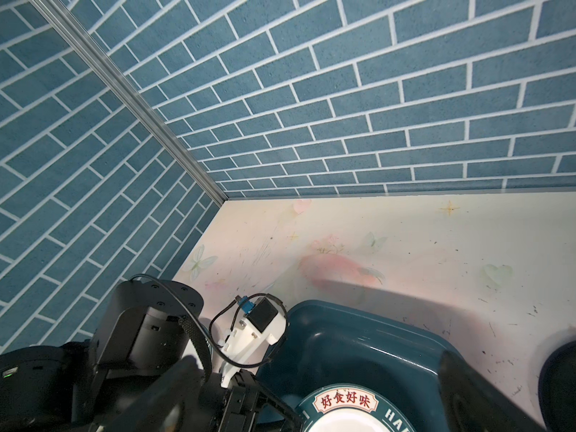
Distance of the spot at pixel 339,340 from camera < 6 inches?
no
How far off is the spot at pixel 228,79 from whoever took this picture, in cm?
51.7 centimeters
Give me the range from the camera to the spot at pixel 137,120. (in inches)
27.3 inches
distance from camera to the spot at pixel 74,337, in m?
0.589 meters
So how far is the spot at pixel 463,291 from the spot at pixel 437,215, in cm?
14.4 centimeters
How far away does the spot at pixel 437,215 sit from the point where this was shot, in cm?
42.6 centimeters
